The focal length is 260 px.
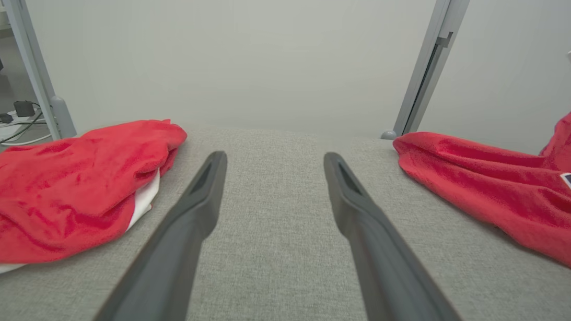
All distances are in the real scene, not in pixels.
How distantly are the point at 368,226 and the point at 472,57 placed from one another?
2.320 ft

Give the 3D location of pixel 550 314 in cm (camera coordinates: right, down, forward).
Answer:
(19.4, 11.3, 18.0)

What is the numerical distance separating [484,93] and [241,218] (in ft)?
2.298

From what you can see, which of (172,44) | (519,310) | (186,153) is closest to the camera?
(519,310)

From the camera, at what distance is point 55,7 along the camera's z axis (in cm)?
58.8

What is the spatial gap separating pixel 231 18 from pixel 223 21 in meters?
0.021

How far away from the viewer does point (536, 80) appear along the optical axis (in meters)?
0.589

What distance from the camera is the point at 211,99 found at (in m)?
0.700

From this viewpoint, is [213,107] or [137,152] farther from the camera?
[213,107]

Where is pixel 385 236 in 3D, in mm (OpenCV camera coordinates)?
(27, 20, 70)

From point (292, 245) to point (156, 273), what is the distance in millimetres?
167

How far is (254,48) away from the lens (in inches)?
24.03

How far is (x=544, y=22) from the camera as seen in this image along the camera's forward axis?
0.517 meters

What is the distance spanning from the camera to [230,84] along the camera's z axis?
668 millimetres

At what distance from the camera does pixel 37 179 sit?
8.61 inches

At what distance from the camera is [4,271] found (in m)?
0.169

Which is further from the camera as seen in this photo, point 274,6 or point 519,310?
point 274,6

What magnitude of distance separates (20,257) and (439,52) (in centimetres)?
76.4

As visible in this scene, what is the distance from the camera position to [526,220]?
225 mm

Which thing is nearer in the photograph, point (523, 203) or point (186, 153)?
point (523, 203)

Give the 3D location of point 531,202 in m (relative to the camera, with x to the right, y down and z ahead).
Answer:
(0.230, 0.040, 0.234)

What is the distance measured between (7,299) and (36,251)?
0.113ft

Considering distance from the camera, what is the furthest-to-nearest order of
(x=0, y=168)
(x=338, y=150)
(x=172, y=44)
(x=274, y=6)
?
(x=172, y=44) → (x=274, y=6) → (x=338, y=150) → (x=0, y=168)
